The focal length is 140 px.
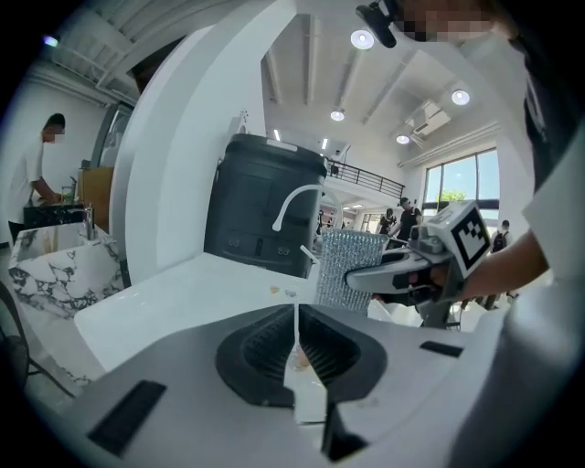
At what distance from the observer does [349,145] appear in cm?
486.4

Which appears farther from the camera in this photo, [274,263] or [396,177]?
[396,177]

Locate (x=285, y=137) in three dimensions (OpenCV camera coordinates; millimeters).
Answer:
(-349, -4239, 5269)

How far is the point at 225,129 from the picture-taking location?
0.449 m

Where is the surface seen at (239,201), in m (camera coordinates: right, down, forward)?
(-0.238, -0.145, 0.576)

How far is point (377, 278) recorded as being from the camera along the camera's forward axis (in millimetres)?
138

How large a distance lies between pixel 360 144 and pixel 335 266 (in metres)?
6.423

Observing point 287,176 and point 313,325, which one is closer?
point 313,325

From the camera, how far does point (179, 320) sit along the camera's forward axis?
0.243 meters

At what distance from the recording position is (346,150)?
500.0 cm

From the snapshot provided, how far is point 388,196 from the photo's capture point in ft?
16.152

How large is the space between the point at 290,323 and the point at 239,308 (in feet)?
1.066

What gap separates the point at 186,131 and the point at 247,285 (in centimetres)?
51.5

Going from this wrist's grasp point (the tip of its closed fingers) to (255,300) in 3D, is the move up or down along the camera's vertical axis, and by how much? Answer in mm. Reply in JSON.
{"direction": "down", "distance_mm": 145}

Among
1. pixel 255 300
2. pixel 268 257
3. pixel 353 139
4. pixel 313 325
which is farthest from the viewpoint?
pixel 353 139

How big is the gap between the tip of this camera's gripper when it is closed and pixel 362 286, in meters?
0.084

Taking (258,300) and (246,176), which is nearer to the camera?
(258,300)

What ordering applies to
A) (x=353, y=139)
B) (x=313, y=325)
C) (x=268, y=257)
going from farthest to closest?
1. (x=353, y=139)
2. (x=268, y=257)
3. (x=313, y=325)

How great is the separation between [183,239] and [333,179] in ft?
19.091

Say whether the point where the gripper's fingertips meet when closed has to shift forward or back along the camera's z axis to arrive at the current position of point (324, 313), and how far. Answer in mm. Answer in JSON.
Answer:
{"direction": "back", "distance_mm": 25}

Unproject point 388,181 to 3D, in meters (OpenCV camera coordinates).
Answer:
(4.016, -2.229, 4.893)

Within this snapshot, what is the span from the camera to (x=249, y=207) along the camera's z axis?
1.920 feet

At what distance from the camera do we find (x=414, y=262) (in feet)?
0.419

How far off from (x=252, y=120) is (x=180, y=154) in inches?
94.01

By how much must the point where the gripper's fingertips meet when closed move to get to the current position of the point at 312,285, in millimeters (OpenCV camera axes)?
(48, 103, 290)

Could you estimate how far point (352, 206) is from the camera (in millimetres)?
5812

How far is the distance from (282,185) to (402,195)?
636.5 centimetres
